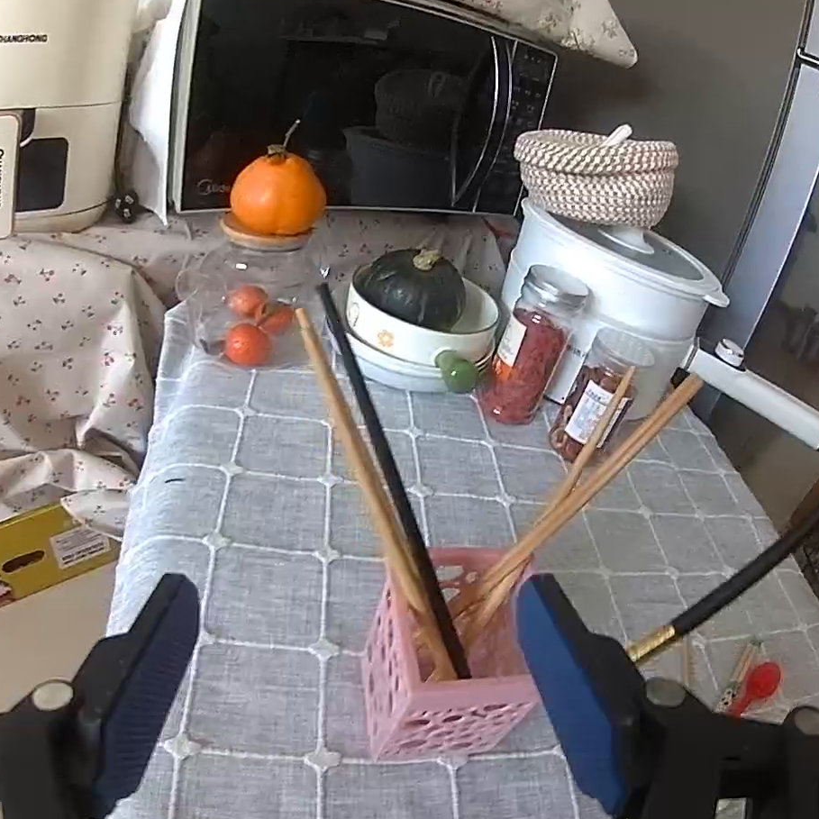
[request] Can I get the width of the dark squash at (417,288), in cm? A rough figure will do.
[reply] I'd say 10cm.
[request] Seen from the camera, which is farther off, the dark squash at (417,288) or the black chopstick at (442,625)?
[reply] I think the dark squash.
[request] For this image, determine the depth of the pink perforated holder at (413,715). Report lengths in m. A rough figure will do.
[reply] Looks like 0.22m.
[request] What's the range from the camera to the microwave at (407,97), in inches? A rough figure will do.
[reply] Looks like 20in.
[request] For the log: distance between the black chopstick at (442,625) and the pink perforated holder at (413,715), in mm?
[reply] They're about 42mm apart.
